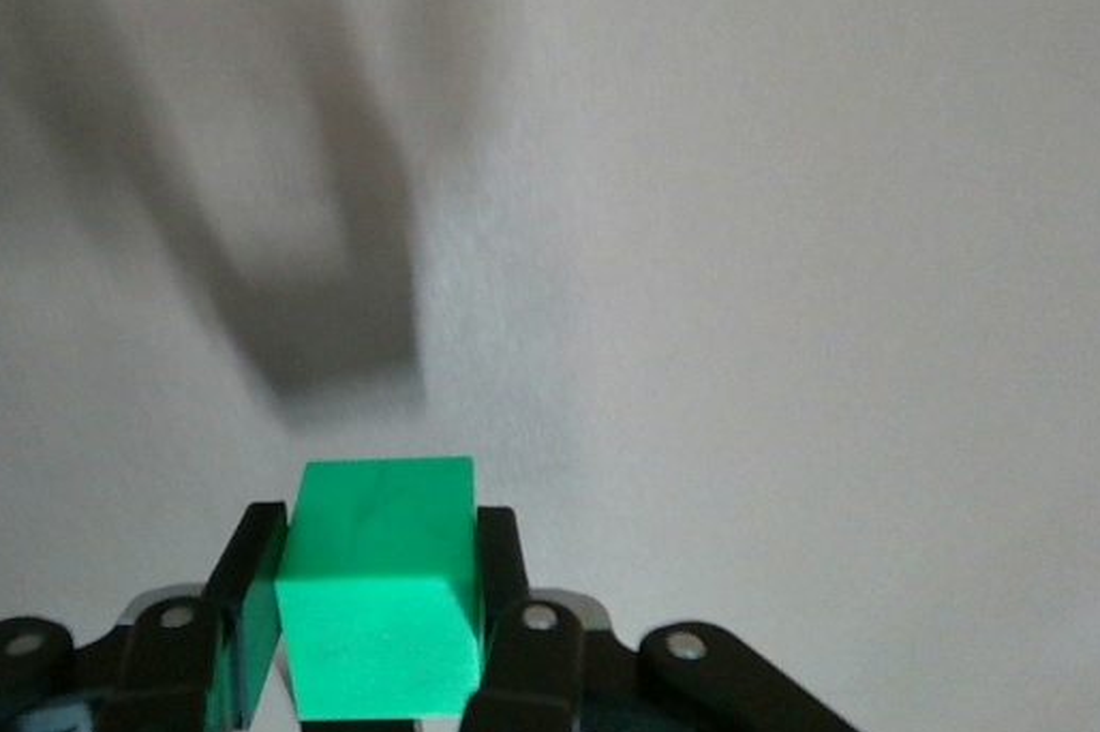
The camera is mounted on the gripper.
Operator: Compared to 8 cm, is the bright green cube wider? (Y/N)
Robot: N
Operator: From where this photo was taken, how far away is the bright green cube? Tell me briefly.
Robot: 13.3 cm or so.
